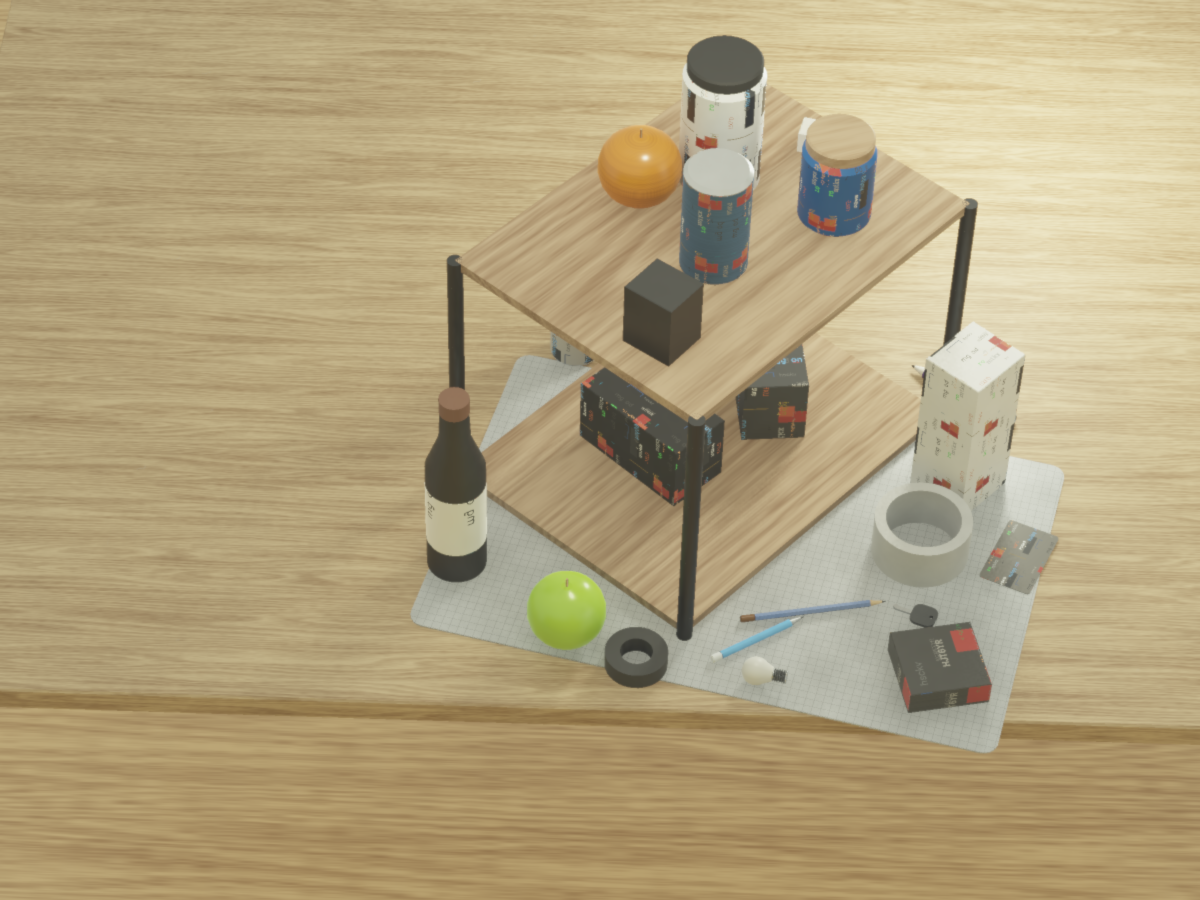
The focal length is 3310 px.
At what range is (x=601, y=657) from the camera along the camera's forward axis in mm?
3225

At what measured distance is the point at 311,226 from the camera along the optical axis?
3643 mm

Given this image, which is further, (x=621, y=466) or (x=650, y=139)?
(x=621, y=466)

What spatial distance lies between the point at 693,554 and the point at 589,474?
259 mm

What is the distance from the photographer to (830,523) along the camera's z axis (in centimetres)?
335.2

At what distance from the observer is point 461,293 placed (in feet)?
10.469

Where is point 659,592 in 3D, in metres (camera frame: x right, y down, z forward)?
(0.059, 0.141, 3.270)

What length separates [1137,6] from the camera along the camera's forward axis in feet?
12.908

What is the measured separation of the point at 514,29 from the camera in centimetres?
388.3

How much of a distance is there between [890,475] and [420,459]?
48.3 cm

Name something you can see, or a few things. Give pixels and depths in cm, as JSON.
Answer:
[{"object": "box", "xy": [644, 435], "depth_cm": 331.9}, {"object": "jar", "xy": [723, 99], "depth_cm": 312.9}]

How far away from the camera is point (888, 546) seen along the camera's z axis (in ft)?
10.748

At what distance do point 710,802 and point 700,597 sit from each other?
42.04 inches

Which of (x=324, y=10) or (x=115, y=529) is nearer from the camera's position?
(x=115, y=529)

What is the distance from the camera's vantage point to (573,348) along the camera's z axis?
11.401 feet

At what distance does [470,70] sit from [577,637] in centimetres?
89.9

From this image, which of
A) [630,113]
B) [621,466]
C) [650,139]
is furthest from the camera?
[630,113]

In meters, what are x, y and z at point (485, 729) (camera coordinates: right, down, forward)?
(-0.151, 0.368, 4.363)
